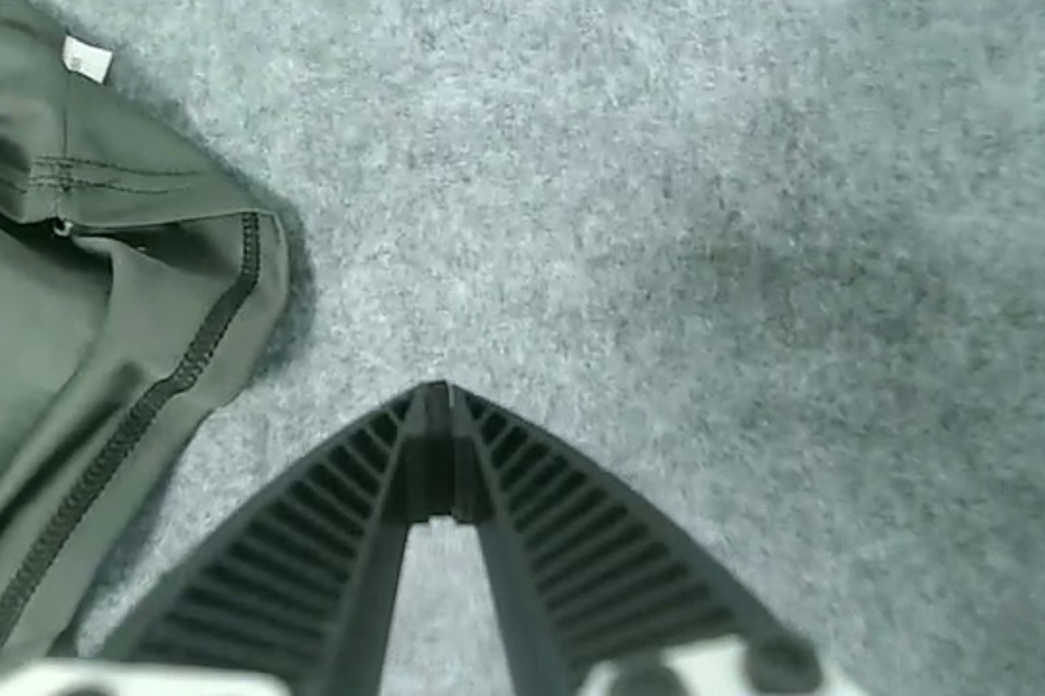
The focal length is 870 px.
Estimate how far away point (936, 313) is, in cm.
22.1
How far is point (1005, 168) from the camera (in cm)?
22.4
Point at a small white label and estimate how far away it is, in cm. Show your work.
Pixel: (83, 58)
Edges: (63, 51), (108, 68)
Size in the image = √((108 - 63)² + (68 - 51)²) = 48 px
Actual size ≈ 1.4 cm
Distance = focal length · actual size / size in the image = 870 · 1.4 / 48 = 25.4 cm
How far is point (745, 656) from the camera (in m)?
0.08
